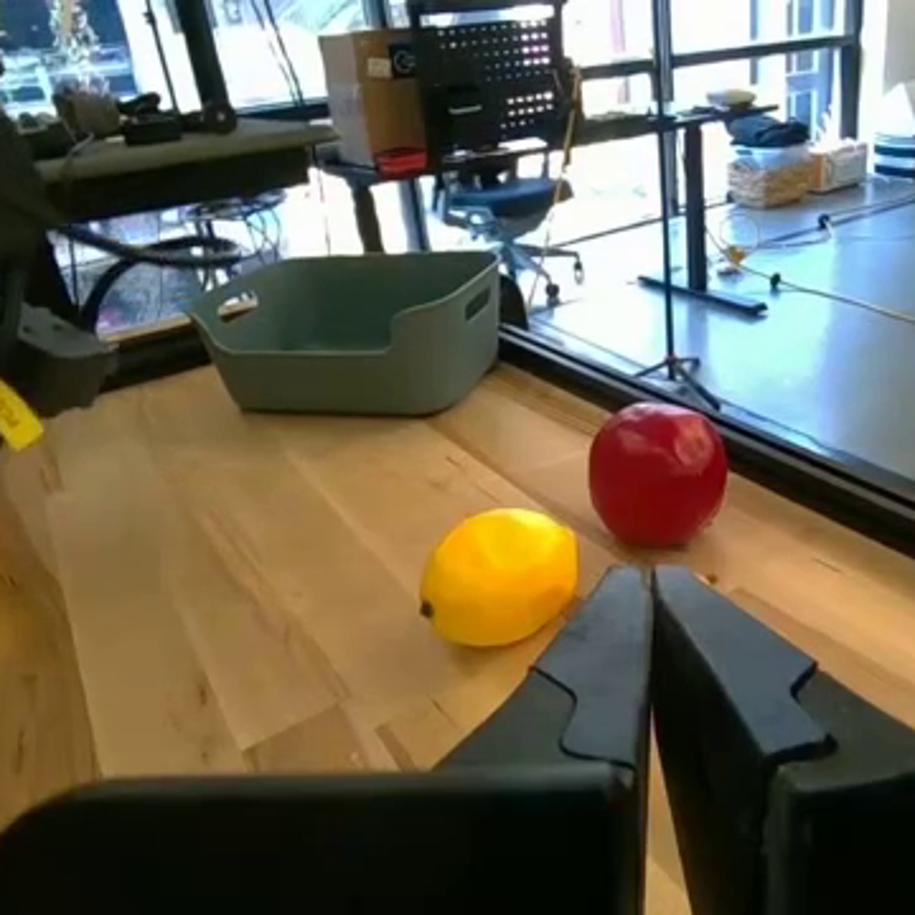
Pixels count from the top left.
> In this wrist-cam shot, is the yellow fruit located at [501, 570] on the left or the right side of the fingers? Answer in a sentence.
Relative to my fingers, the yellow fruit located at [501, 570] is on my left.
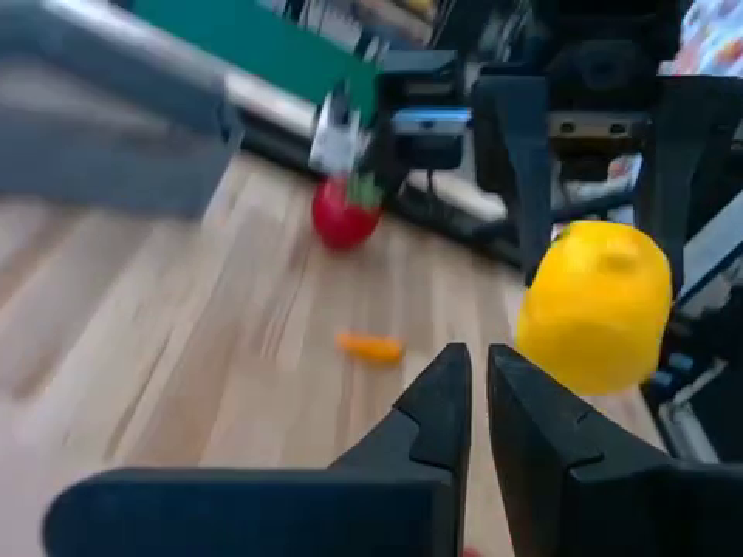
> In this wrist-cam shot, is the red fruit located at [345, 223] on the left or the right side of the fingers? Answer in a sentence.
Relative to my fingers, the red fruit located at [345, 223] is on my left.
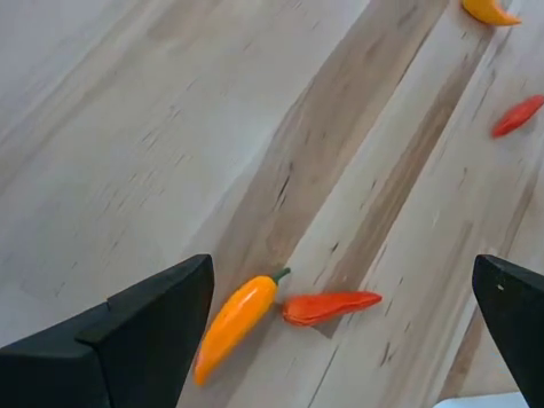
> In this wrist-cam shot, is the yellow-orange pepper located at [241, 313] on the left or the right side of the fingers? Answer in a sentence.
Relative to my fingers, the yellow-orange pepper located at [241, 313] is on my left.
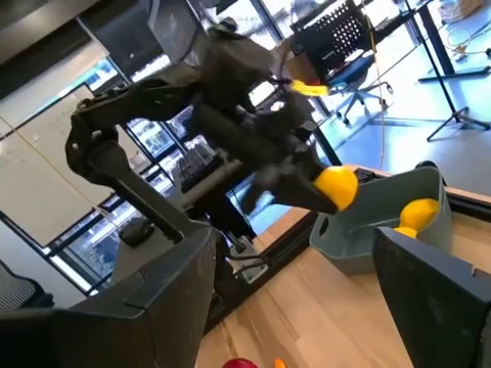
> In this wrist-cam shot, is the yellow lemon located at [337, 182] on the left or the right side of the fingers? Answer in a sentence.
Relative to my fingers, the yellow lemon located at [337, 182] is on my right.
